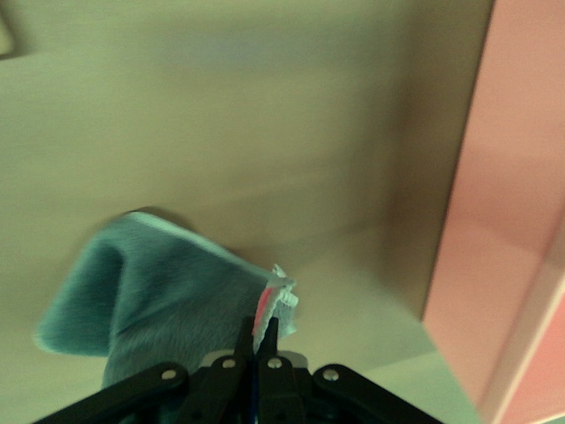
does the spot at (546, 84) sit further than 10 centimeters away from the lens Yes.
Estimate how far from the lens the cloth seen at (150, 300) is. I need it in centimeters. 21.5
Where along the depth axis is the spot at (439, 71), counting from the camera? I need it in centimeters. 20.9
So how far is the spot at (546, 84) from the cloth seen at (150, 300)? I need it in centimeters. 24.9
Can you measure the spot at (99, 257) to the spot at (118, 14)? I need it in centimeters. 13.3
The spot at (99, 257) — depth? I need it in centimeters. 20.5
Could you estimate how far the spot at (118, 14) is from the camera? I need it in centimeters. 15.6
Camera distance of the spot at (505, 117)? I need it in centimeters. 19.4
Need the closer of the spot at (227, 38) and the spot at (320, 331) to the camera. spot at (227, 38)
